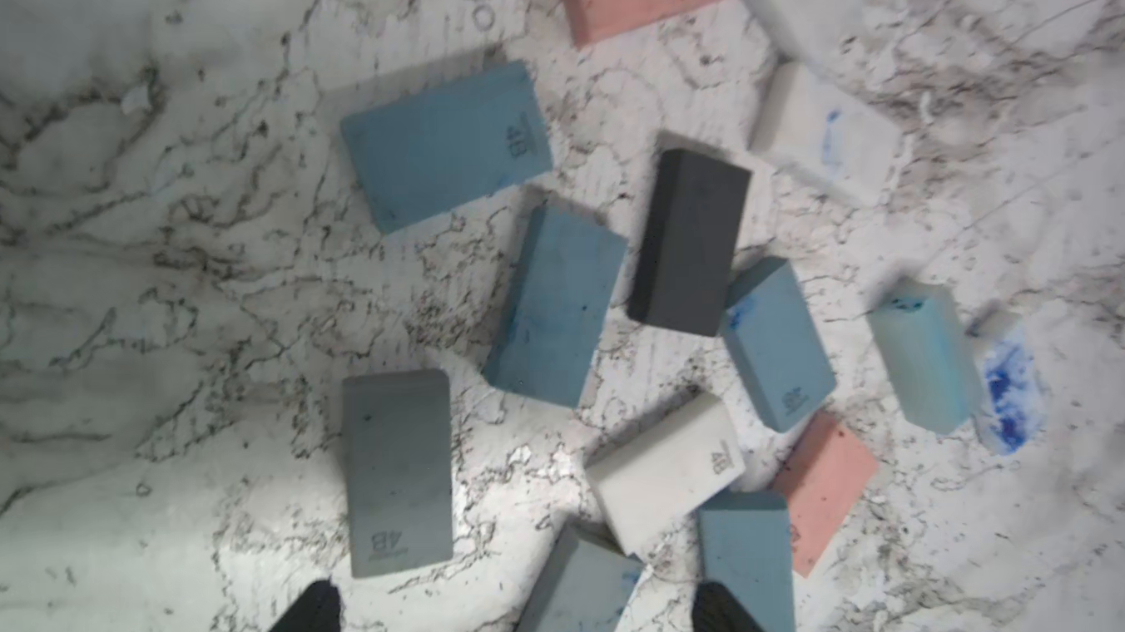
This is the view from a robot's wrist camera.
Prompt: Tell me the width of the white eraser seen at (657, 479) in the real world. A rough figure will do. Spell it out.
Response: one inch

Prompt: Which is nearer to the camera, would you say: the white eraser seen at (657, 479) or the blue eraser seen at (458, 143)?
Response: the blue eraser

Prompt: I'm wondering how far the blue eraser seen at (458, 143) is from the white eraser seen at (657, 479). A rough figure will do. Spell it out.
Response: four inches

